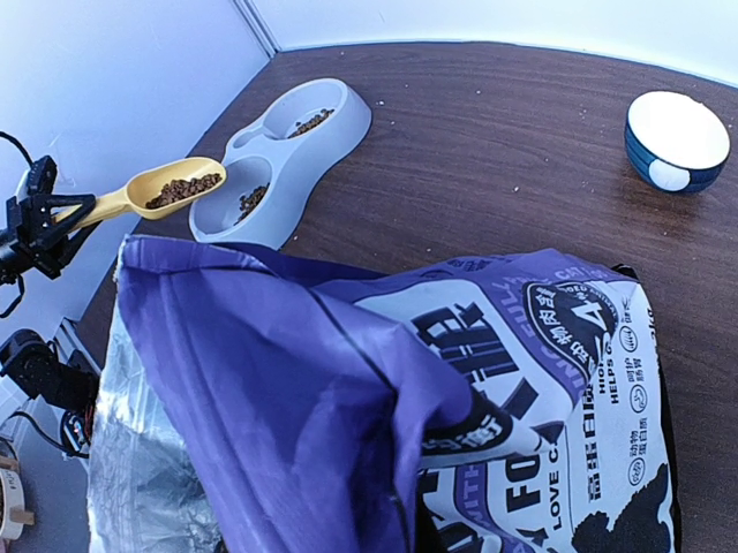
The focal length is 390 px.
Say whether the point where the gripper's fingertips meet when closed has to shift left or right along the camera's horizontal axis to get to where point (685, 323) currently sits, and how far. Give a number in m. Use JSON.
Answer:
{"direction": "right", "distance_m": 0.263}

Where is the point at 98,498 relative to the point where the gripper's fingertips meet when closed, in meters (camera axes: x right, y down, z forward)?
(-0.104, 0.028, 0.011)

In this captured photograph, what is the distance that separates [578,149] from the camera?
377 mm

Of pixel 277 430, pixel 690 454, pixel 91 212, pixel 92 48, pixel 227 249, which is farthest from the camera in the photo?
pixel 92 48

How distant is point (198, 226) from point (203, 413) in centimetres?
44.5

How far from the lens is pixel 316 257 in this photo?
423 millimetres

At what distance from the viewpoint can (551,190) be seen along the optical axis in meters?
0.365

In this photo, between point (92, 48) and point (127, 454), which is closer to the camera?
point (127, 454)

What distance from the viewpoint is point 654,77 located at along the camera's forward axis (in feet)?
1.278

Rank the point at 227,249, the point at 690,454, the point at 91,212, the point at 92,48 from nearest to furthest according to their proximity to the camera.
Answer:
1. the point at 227,249
2. the point at 690,454
3. the point at 91,212
4. the point at 92,48

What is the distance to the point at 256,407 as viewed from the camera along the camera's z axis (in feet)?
0.204

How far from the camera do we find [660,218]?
0.309 m

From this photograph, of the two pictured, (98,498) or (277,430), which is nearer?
(277,430)

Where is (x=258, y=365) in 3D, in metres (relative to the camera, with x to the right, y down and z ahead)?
(-0.021, 0.017, 0.069)

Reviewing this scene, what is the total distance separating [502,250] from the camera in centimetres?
35.2

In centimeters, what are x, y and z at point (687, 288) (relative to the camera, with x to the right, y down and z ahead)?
(27.8, 1.3, 27.0)

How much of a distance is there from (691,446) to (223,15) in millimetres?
998

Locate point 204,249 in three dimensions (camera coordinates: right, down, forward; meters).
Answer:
(-0.043, -0.006, 0.093)

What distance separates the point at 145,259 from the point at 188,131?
74.2cm

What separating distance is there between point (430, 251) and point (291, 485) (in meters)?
0.337

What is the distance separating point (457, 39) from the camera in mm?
559

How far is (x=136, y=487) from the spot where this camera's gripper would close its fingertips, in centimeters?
9.4

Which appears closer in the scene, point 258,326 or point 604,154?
point 258,326

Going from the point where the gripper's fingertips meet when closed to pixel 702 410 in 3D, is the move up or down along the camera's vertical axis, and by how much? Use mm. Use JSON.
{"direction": "down", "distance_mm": 54}

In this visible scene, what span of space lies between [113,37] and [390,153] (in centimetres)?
55.4

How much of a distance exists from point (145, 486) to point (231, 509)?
0.092 metres

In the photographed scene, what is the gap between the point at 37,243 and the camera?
299 millimetres
